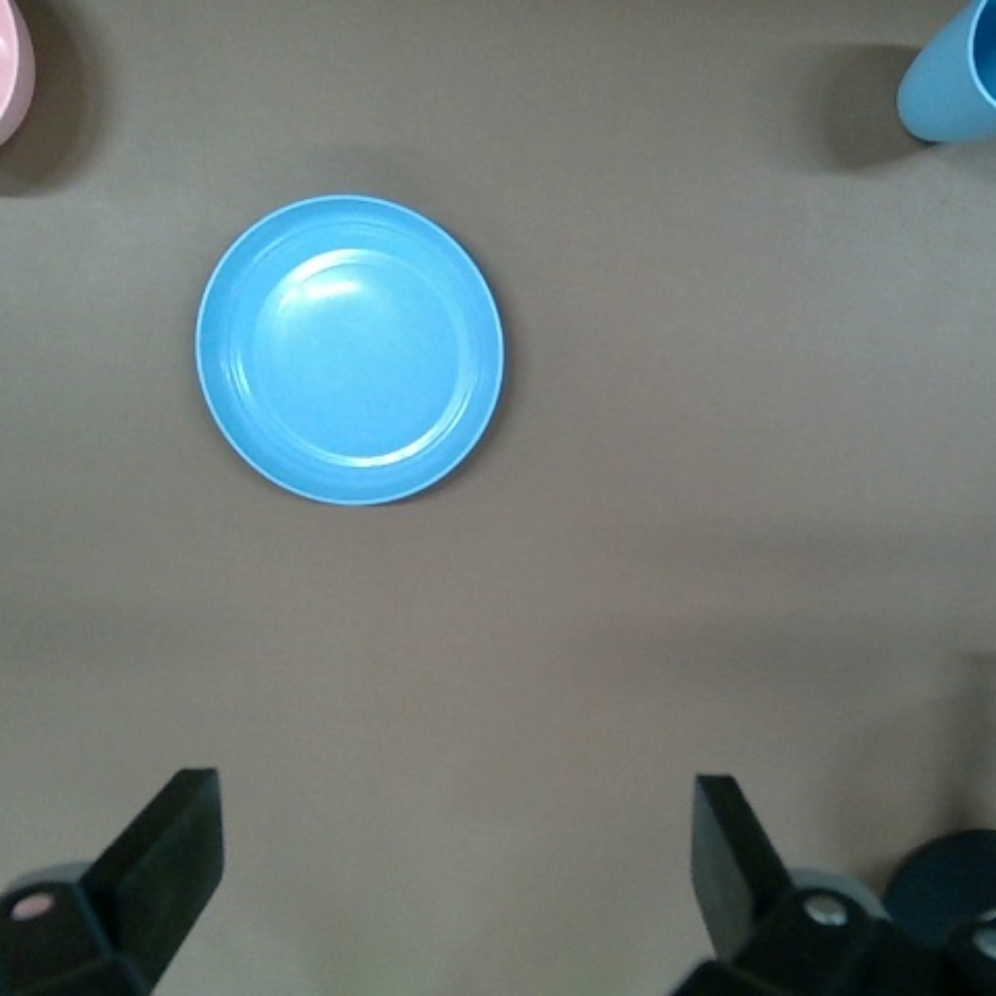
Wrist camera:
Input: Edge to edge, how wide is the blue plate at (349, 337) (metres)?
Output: roughly 0.199 metres
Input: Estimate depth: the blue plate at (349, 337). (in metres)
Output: It's about 0.535 metres away.
